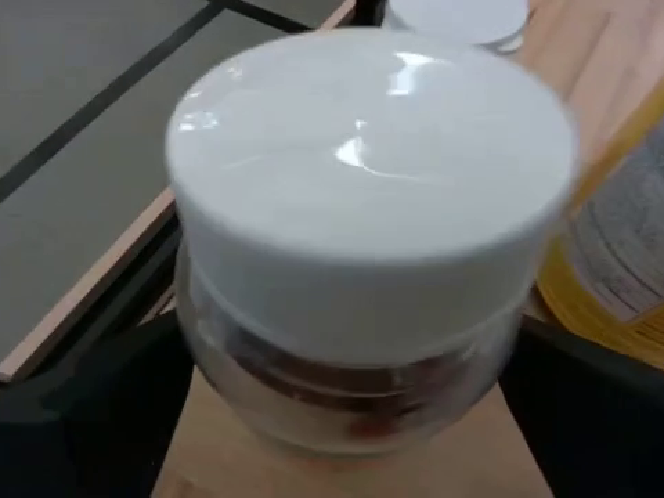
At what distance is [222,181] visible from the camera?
2.31 inches

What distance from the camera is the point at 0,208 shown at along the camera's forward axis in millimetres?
1310

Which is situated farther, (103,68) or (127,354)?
(103,68)

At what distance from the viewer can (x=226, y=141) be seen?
0.205ft

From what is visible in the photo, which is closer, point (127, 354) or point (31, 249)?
point (127, 354)

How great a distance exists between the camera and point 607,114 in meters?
0.287

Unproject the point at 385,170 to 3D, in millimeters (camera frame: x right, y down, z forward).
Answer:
(7, -10, 61)

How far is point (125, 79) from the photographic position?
1.549 meters

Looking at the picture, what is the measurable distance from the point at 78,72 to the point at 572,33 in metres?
1.647

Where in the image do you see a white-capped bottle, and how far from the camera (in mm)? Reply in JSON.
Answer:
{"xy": [364, 235], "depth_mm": 55}

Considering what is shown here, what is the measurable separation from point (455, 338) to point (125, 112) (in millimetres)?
1672

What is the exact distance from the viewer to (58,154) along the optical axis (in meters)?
1.417

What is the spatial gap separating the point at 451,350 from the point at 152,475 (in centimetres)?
5.9

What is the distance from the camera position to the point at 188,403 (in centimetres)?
15.1

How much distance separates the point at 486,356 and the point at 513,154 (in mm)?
38

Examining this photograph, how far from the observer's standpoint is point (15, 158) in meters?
1.329

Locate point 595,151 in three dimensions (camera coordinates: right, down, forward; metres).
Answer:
(0.155, -0.058, 0.270)

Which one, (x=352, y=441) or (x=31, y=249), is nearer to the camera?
(x=352, y=441)
